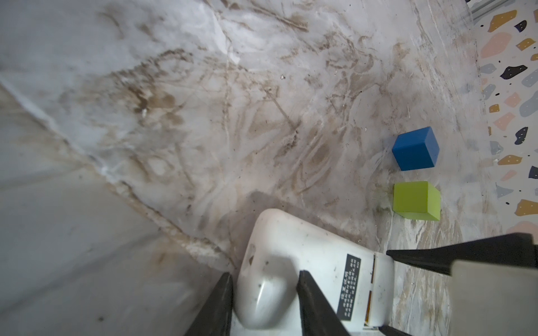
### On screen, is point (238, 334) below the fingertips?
yes

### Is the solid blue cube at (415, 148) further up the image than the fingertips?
yes

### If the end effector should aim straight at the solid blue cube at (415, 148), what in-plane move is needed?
right 15.6 centimetres and up 2.5 centimetres

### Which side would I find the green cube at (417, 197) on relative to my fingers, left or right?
right

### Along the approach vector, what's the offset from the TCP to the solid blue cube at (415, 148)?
12.2 centimetres

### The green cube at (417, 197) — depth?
18.4 centimetres

